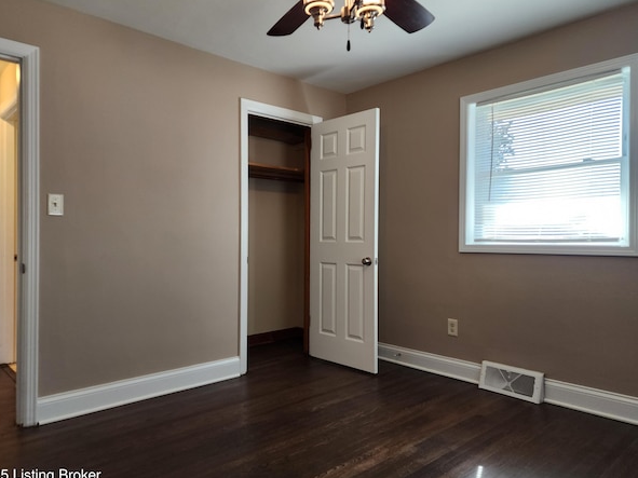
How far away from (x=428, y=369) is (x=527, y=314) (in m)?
0.93

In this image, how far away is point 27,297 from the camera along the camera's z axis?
2388 mm

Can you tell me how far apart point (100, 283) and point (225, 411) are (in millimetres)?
1109

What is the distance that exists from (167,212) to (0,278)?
183 cm

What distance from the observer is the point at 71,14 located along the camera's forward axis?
100 inches

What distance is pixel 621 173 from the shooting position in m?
2.60

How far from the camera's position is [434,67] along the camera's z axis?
348 centimetres

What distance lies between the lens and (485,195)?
3.25 metres

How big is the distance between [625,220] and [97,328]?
325 centimetres

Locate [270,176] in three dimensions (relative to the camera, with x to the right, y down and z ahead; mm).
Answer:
(-476, -611, 4202)

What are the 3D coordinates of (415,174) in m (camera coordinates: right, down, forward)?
(0.80, -0.54, 3.62)

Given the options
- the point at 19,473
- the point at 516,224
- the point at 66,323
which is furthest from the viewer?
the point at 516,224

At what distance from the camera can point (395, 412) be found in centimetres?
264

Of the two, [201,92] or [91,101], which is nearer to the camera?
[91,101]

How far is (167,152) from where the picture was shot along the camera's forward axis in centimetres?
296

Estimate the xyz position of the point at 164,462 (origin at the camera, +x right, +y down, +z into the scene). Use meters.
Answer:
(-0.73, 1.05, 2.01)

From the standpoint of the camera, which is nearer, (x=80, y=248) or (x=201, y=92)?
(x=80, y=248)

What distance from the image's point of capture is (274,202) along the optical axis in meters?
4.43

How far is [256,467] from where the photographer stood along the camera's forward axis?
1.97 meters

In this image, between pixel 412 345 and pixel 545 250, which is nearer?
pixel 545 250

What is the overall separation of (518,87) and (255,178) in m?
2.41

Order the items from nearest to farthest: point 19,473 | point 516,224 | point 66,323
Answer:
point 19,473
point 66,323
point 516,224

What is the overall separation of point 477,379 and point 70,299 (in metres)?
2.80
